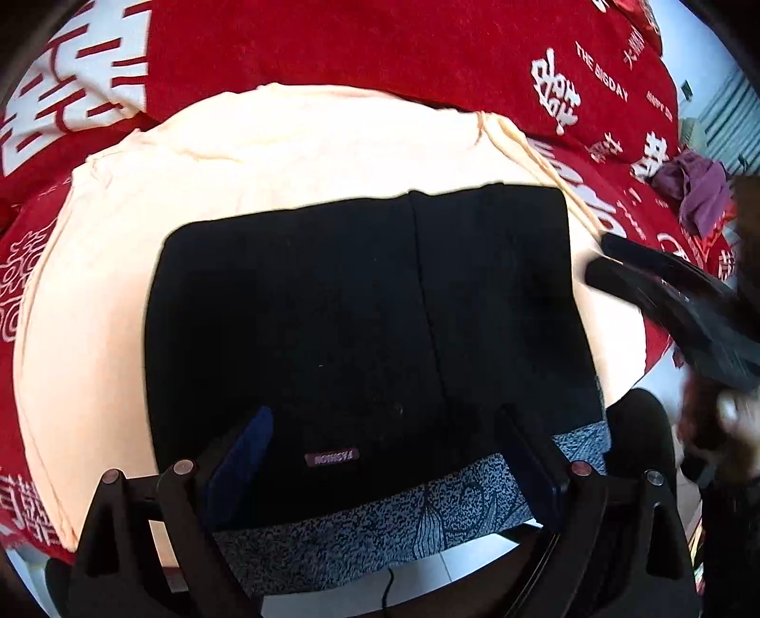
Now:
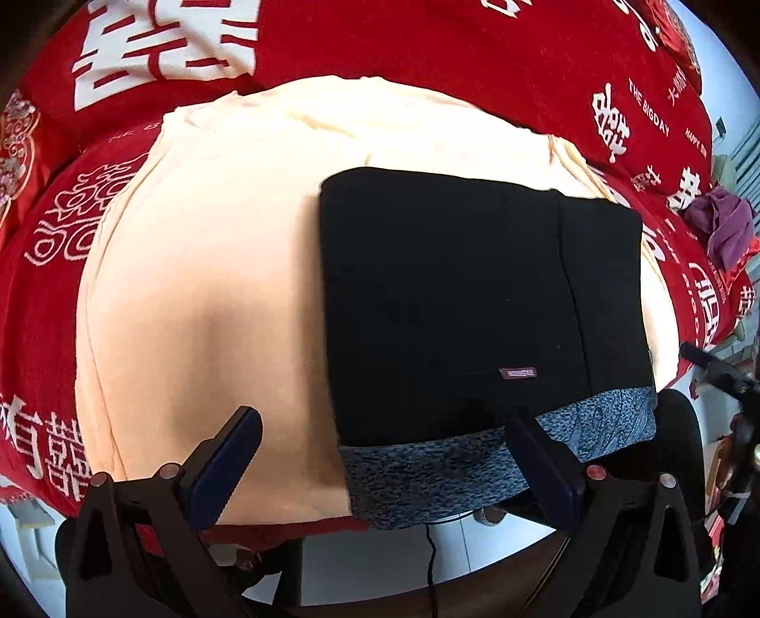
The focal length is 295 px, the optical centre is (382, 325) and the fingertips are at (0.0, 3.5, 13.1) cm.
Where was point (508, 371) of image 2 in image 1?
[316, 457]
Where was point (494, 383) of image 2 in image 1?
[304, 472]
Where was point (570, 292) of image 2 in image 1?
[428, 324]
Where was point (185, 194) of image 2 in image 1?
[76, 265]
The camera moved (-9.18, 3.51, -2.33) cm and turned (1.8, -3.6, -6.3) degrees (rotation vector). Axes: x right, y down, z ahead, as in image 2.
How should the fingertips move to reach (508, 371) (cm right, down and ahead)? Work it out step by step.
Match in image 1: (316, 457)
Lens distortion: too large to triangulate
Estimated depth ≈ 13.9 cm
Right of the camera ≈ 6.4 cm
Down from the camera ≈ 2.3 cm
Offset = (right, down, depth) - fingertips = (6.4, 2.3, 13.9) - (0.0, 3.5, 13.1) = (6.4, -1.2, 0.8) cm
Between the fingers? no
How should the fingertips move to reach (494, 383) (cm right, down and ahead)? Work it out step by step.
Match in image 1: (304, 472)
Lens distortion: too large to triangulate
Estimated depth ≈ 13.6 cm
Right of the camera ≈ 5.5 cm
Down from the camera ≈ 2.9 cm
Offset = (right, down, depth) - fingertips = (5.5, 2.9, 13.6) - (0.0, 3.5, 13.1) = (5.5, -0.6, 0.5) cm
Between the fingers? no
